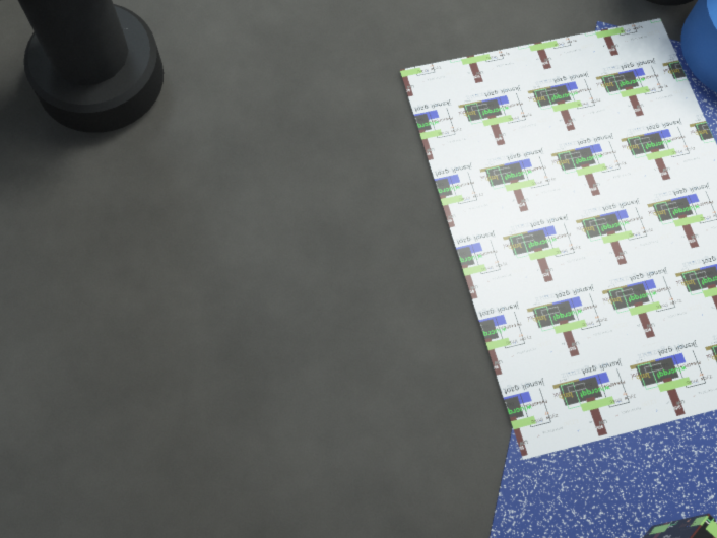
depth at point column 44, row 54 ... 60.1cm.
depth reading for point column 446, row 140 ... 62.5cm.
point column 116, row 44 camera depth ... 57.7cm.
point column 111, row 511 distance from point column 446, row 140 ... 33.8cm.
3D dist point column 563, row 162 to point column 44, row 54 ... 37.4cm.
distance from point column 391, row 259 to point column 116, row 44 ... 23.4cm.
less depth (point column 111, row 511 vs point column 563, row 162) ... Point column 111, row 511.
